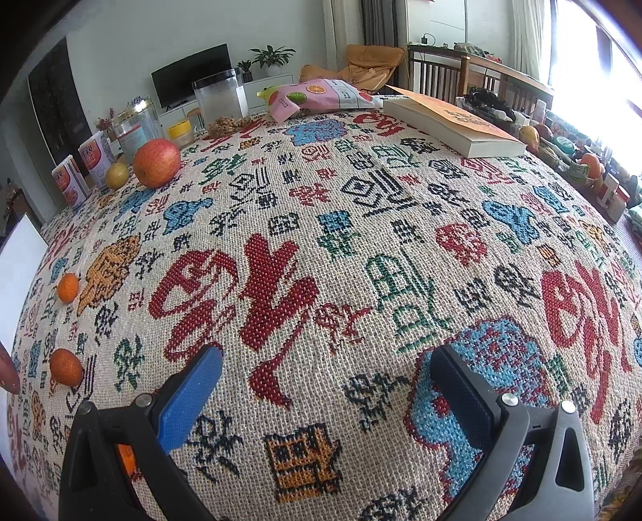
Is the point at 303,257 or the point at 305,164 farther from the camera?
the point at 305,164

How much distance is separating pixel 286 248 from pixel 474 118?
0.369 metres

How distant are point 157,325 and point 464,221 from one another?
23.9 cm

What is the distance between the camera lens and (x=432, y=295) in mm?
134

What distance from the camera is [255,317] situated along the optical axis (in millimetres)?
137

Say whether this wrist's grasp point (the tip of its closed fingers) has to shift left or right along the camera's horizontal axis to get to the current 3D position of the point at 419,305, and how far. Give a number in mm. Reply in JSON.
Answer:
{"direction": "right", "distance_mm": 52}

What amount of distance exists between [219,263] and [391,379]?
0.443 feet

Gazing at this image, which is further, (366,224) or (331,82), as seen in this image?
(331,82)

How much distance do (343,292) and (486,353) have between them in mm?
90

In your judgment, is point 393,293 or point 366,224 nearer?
point 393,293

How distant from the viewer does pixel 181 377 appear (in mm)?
78

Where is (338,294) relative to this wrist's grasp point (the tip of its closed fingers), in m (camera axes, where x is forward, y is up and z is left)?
(0.013, 0.026, -0.007)

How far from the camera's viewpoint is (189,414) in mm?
73

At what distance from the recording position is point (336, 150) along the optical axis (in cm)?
25.8

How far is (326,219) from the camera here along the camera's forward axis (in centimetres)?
18.3

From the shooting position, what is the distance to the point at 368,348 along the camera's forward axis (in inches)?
4.69

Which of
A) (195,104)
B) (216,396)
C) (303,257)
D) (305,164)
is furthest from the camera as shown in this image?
(195,104)

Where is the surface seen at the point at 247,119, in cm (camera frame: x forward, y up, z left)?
(36.0, 27.9, 13.7)

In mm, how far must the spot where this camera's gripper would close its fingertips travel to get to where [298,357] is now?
18

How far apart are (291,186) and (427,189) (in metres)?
0.125

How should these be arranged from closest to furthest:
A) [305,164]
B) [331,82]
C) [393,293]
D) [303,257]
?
[393,293] → [303,257] → [305,164] → [331,82]

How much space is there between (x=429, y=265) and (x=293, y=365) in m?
0.102

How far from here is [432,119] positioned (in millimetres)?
262

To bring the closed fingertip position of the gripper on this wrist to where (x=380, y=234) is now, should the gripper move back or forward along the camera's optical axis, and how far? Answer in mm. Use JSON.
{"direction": "forward", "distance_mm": 35}

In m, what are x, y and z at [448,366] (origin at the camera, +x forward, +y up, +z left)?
(0.090, -0.038, -0.052)

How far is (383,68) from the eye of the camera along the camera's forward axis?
145.2 cm

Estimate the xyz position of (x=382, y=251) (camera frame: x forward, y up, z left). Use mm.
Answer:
(158, 16, -37)
